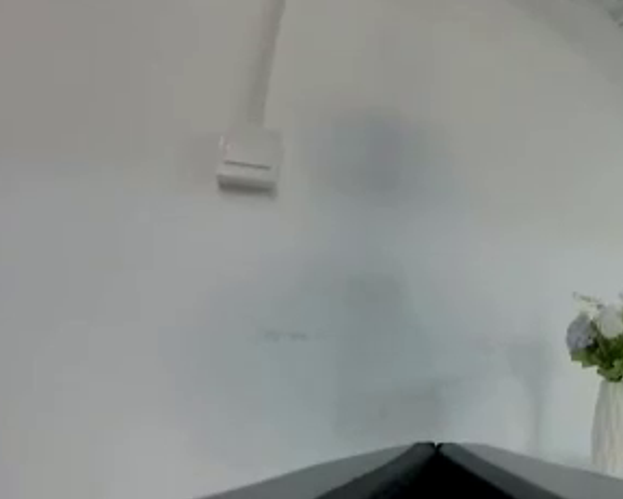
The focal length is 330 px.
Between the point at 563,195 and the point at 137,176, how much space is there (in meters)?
0.942

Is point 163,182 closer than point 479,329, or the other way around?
point 163,182

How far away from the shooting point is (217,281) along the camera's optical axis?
500mm

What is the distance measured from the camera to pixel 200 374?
1.541ft

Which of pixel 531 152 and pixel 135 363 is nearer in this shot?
pixel 135 363

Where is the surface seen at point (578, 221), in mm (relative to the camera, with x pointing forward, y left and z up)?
(697, -720, 101)

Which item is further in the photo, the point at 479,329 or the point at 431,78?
the point at 431,78

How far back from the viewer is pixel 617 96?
0.900 m

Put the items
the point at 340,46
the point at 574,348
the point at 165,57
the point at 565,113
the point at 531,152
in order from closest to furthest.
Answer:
the point at 574,348 → the point at 165,57 → the point at 340,46 → the point at 531,152 → the point at 565,113

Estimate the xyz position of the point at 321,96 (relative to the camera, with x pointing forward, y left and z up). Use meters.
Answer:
(0.585, -0.006, 0.276)

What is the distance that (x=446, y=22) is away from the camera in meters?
0.697

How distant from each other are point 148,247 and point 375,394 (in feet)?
1.370

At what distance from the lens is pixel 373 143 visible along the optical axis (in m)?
0.591

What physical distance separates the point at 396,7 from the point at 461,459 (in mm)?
871

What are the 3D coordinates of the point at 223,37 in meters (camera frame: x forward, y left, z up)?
(0.564, 0.175, 0.371)

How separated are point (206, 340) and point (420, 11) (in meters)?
0.828

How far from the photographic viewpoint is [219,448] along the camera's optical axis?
0.452m

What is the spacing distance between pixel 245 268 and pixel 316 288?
0.368 feet

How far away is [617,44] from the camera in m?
1.011

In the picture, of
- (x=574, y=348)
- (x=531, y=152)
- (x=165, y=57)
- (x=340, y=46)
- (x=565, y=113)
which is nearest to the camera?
(x=574, y=348)

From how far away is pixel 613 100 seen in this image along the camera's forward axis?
88.0 centimetres

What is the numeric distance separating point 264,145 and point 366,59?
1.005 feet

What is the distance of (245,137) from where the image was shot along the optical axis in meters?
0.499
